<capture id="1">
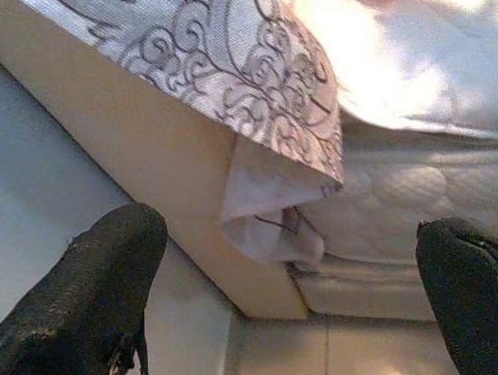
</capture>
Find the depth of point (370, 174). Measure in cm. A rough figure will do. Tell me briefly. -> Estimated at 38 cm.
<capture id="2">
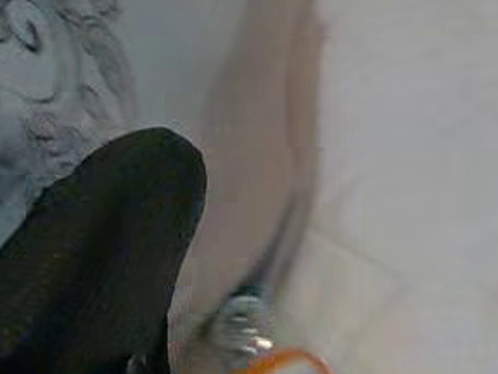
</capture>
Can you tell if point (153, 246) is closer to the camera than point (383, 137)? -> yes
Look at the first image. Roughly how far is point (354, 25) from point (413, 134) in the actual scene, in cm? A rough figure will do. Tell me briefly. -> ~11 cm
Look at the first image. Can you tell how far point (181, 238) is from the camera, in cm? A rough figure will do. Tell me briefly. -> Close to 50 cm.
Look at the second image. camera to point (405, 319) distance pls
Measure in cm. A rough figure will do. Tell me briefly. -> 35 cm, roughly.
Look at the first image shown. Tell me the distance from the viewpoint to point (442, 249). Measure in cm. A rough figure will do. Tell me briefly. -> About 9 cm.
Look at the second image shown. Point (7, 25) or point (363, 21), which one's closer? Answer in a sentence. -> Point (7, 25) is nearer.
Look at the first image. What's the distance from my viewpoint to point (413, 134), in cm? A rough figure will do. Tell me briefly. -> Maybe 35 cm.
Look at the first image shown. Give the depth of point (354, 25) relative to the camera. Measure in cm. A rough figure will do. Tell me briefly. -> Close to 35 cm.
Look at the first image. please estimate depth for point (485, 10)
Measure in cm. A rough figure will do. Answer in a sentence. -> It's 34 cm away.
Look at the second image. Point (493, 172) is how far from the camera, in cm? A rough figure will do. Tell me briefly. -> 42 cm or so.
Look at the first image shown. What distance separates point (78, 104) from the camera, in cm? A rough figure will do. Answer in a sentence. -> Point (78, 104) sits about 31 cm away.
